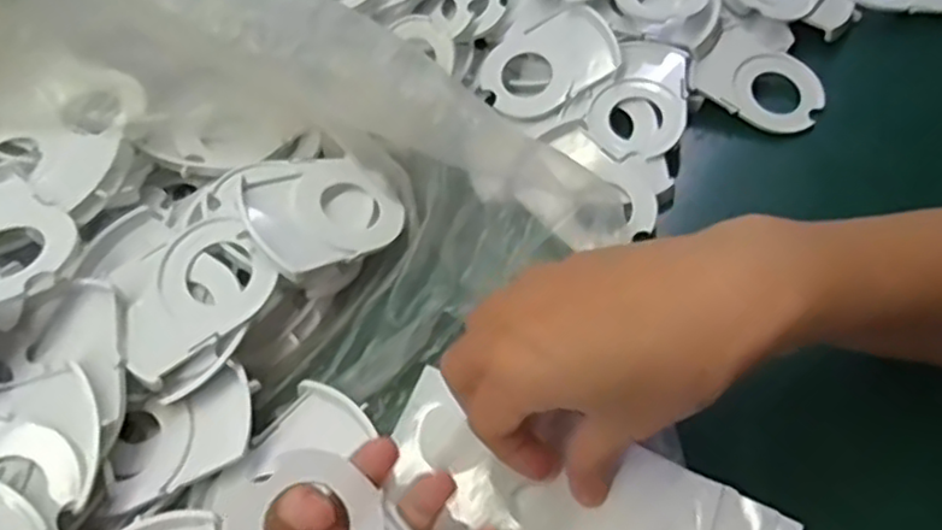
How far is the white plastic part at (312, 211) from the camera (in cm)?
35.8
